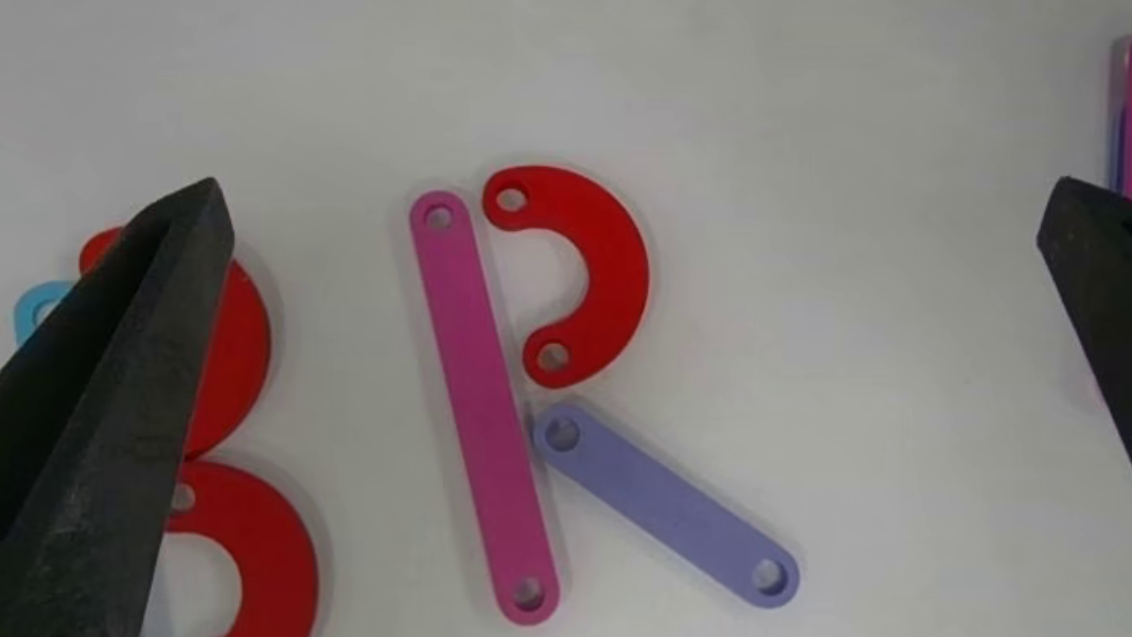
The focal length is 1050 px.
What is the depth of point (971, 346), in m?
0.324
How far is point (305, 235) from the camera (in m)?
0.324
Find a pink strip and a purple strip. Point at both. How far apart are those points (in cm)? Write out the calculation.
Pink strip: pixel (481, 408), depth ≈ 30.6 cm
Purple strip: pixel (665, 504), depth ≈ 30.2 cm
Offset in the image plane ≈ 6.0 cm
Depth offset = 30.6 - 30.2 = 0.4 cm
Straight-line distance = √(offset in the image plane² + depth offset²) = √(6.0² + 0.4²) = 6.0 cm
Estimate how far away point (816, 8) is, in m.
0.354
